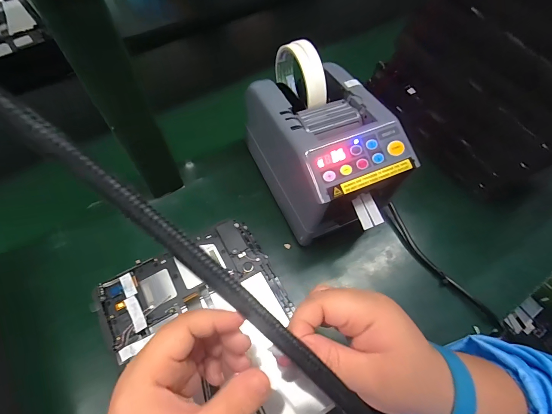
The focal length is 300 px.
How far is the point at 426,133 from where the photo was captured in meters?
0.427

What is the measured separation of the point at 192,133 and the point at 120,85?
116.9cm

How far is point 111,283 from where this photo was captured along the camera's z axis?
0.938ft

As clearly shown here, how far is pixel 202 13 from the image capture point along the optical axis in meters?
1.203

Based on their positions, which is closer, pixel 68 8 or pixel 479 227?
pixel 68 8

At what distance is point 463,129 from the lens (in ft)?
1.249

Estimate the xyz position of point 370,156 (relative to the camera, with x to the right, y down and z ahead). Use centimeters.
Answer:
(8.4, -4.5, 27.1)

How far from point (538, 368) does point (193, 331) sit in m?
0.264

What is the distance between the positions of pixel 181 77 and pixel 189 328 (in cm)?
131.9

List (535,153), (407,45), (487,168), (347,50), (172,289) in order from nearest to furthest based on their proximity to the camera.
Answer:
(172,289) < (535,153) < (487,168) < (407,45) < (347,50)

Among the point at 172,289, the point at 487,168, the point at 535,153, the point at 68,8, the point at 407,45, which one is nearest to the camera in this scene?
the point at 68,8

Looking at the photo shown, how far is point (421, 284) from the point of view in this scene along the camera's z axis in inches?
13.37

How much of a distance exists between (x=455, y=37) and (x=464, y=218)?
0.228 metres

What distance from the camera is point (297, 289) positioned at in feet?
1.133

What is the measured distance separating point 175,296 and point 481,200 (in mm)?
396

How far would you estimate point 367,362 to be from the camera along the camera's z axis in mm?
173

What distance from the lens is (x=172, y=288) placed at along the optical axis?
0.932ft

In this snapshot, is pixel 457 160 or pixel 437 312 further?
pixel 457 160

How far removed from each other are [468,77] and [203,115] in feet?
3.970

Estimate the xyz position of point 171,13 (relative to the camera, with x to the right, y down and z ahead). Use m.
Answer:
(-0.383, -0.707, 1.132)

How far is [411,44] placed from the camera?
1.337 ft

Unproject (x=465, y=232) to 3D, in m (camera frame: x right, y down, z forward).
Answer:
(0.262, 0.036, 0.414)
